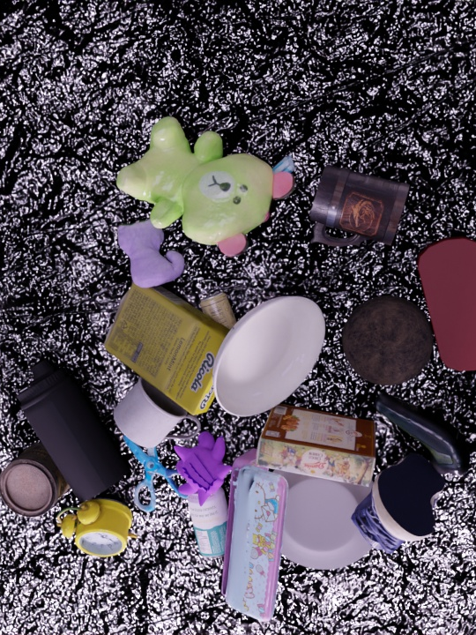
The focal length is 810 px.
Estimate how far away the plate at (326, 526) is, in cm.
115.7
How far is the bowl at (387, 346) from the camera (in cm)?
107.0
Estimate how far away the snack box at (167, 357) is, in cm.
110.9
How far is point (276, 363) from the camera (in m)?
1.046
